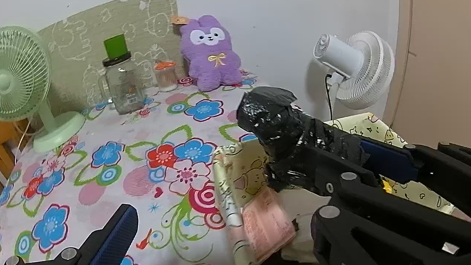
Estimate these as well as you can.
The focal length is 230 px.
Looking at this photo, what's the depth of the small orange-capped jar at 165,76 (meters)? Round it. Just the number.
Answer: 0.57
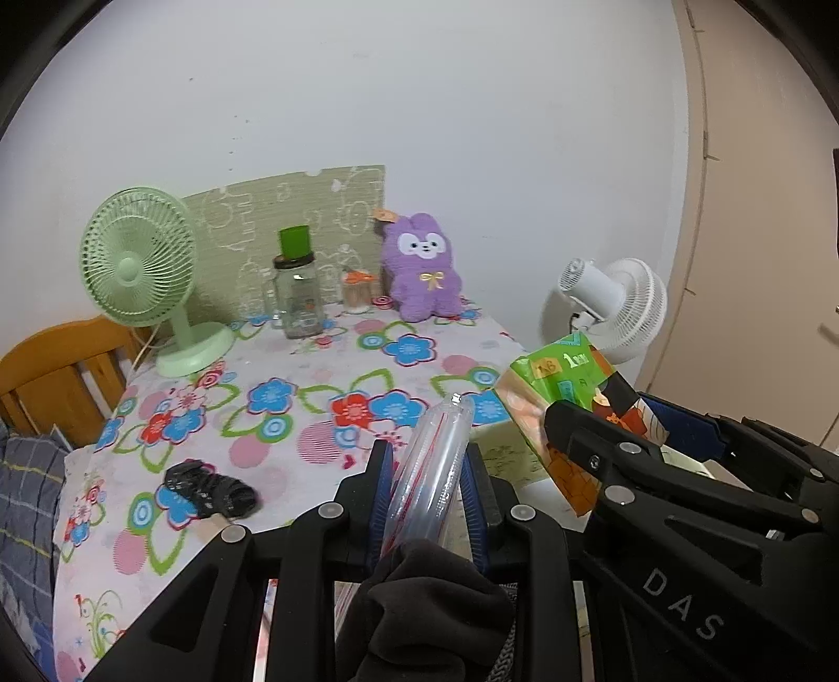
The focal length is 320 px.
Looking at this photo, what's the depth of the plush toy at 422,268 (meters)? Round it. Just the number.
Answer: 0.57
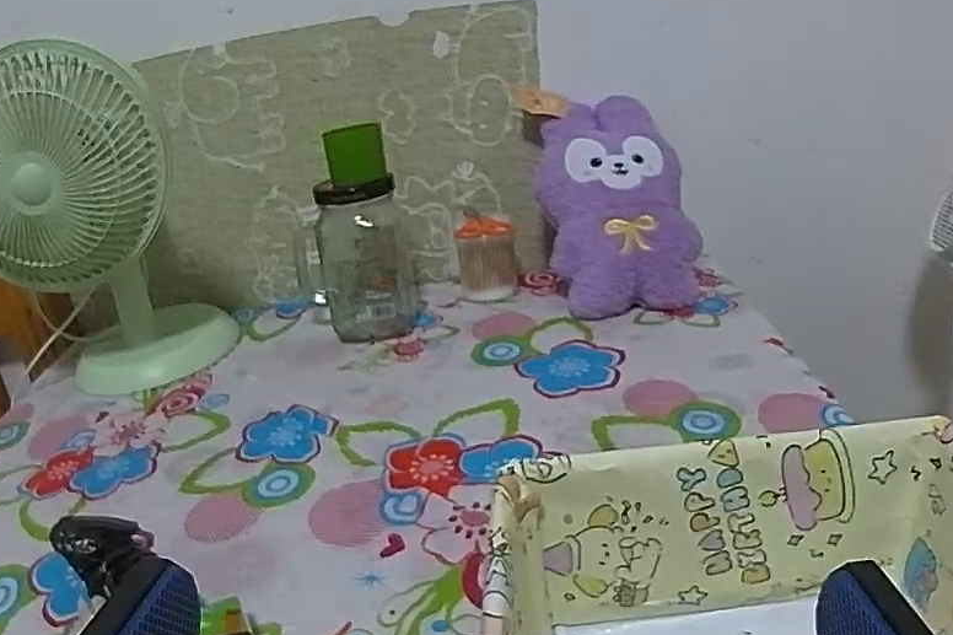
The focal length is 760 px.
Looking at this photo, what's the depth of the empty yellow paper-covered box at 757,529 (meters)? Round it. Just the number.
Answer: 0.30
